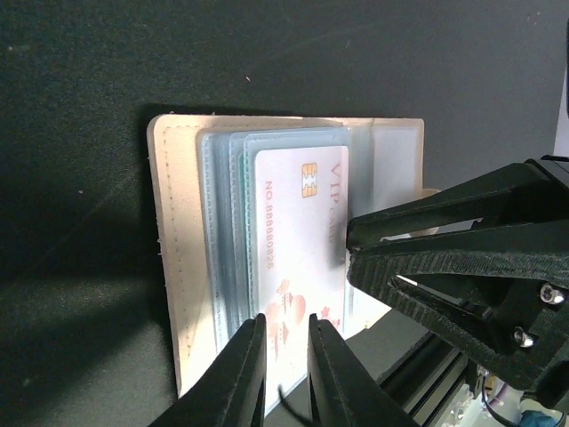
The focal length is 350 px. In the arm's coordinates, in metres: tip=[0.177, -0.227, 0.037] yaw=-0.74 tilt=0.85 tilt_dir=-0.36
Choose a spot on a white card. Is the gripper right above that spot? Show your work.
White card: pixel (300, 182)
Spot straight below the gripper: (239, 313)
Gap right in the picture ≈ 0.024 m
Gap up in the picture ≈ 0.041 m
Picture right, in the arm's axes = (cos(yaw), sin(yaw)) = (cos(-0.74), sin(-0.74)) = (0.738, -0.674)
Picture up, in the arm's axes = (-sin(yaw), cos(yaw)) = (0.674, 0.738)
Move = gap right * picture right + gap up * picture up = 0.024 * (0.738, -0.674) + 0.041 * (0.674, 0.738) = (0.045, 0.014) m
New position = tip + move = (0.177, -0.227) + (0.045, 0.014) = (0.222, -0.213) m
Distance to move = sqrt(0.045^2 + 0.014^2) = 0.047 m
Lined up (within 0.02 m)? 0.047 >= 0.02, so no
